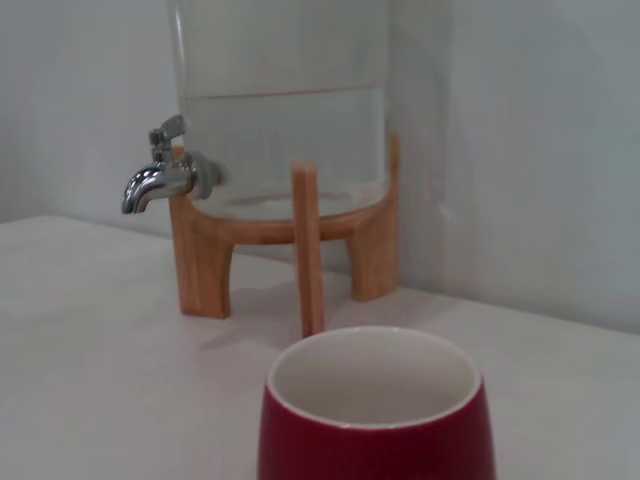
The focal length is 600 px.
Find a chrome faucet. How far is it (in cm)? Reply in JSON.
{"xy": [167, 177], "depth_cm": 40.1}
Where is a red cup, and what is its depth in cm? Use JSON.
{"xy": [367, 402], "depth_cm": 26.1}
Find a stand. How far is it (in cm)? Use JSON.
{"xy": [201, 275], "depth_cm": 50.6}
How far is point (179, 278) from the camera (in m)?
0.517
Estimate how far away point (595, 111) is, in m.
0.431
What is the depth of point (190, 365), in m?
0.436
